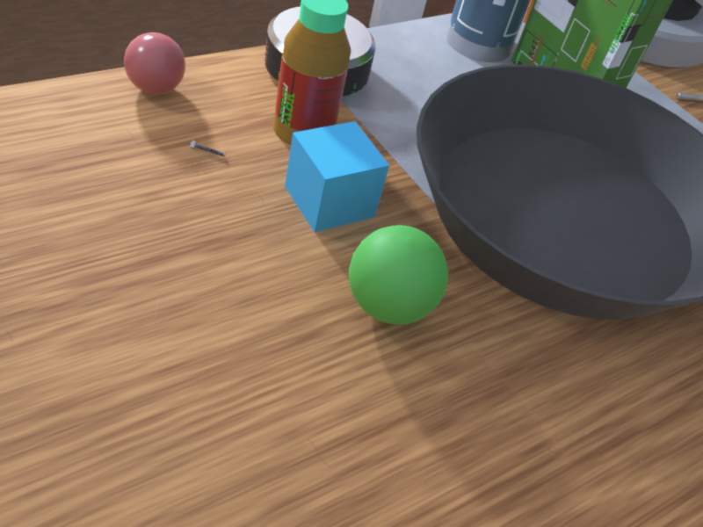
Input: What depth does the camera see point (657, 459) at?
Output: ~410 mm.
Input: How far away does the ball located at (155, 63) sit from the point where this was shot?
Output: ~515 mm.
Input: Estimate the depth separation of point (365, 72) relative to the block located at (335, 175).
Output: ~128 mm.
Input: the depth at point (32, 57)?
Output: ~1949 mm.
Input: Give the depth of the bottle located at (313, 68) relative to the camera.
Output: ~486 mm.
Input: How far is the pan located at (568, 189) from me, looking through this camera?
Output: ~552 mm.
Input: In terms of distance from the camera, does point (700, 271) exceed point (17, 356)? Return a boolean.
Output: True
